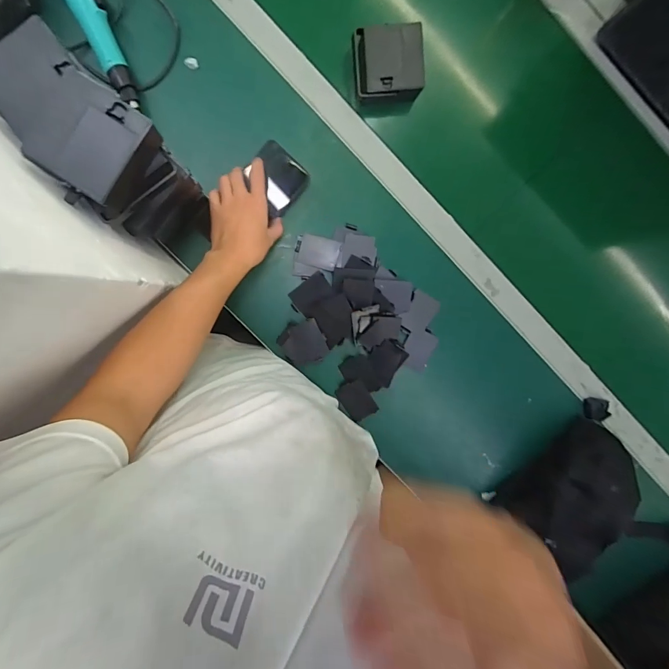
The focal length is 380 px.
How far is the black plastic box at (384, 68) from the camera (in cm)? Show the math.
Endpoints: (388, 23), (388, 102)
Physical span ≈ 11.0 cm
Apparent span = 102 - 23 = 79 px
Depth = focal length · physical span / apparent span = 380 · 11.0 / 79 = 52.9 cm
